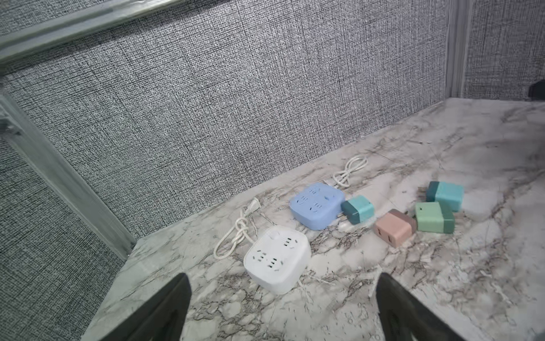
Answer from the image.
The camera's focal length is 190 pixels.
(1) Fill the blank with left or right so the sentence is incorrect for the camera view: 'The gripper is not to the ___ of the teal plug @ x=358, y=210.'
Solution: left
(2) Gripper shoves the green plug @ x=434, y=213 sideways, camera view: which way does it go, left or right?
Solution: right
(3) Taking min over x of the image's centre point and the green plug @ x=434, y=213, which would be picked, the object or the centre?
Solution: the centre
